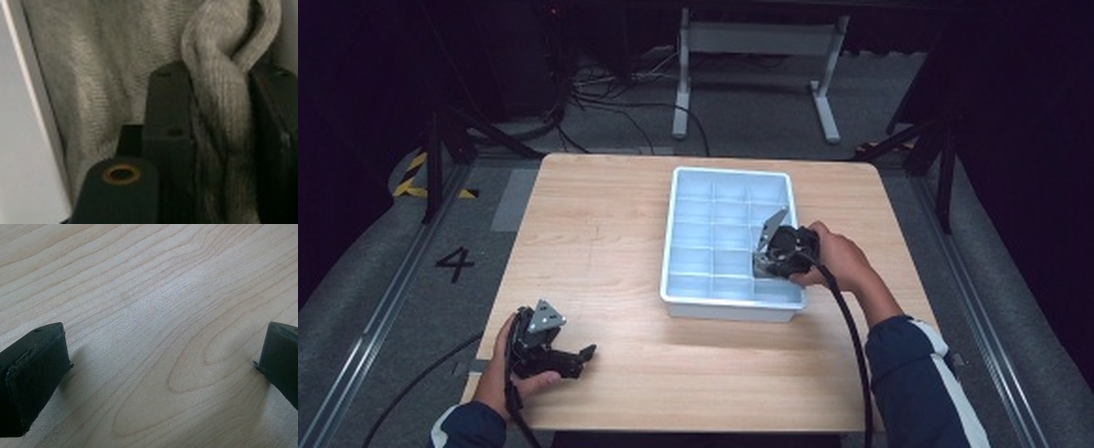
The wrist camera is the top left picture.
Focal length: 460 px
Query: How far is the grey knitted cloth at x=136, y=41 from me, looking through this camera?
[A] 95 millimeters
[B] 58 millimeters
Result: A
Query: Find out if the spot at x=197, y=34 is farther than 50 millimeters from the camera
[A] No
[B] Yes
Result: B
Query: Does the gap between the lens and the spot at x=275, y=22 exceed 43 millimeters?
[A] No
[B] Yes
Result: B
